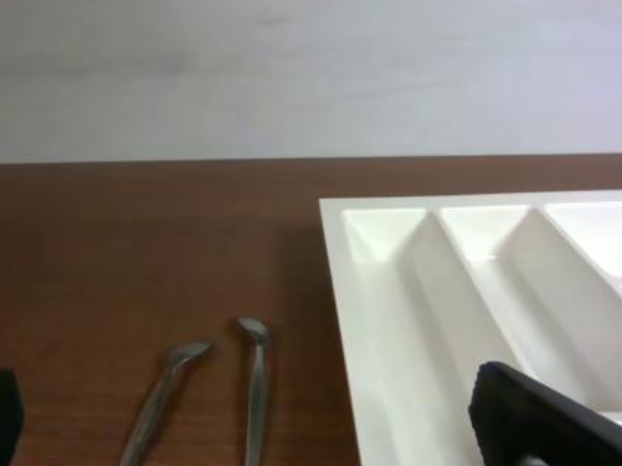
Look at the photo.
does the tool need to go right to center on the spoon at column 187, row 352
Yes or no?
No.

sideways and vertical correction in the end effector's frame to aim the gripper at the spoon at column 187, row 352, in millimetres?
44 mm to the left; 158 mm down.

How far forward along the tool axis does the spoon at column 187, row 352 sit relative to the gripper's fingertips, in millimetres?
~191 mm.

